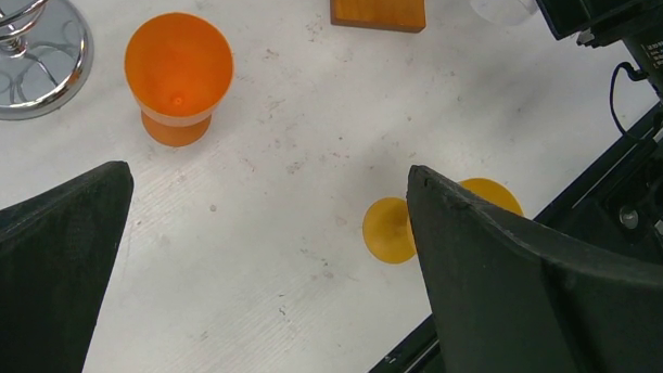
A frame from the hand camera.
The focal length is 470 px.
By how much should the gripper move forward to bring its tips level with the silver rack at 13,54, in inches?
10 inches.
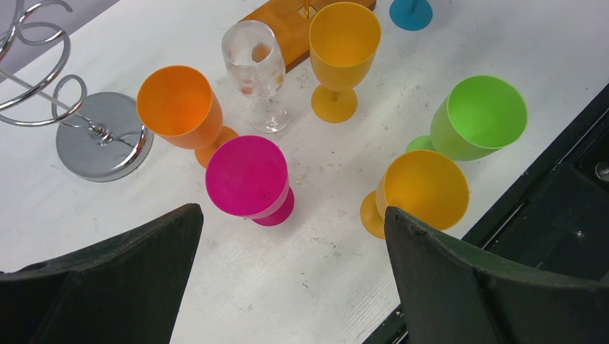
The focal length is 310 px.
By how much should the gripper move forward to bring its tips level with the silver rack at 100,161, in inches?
9 inches.
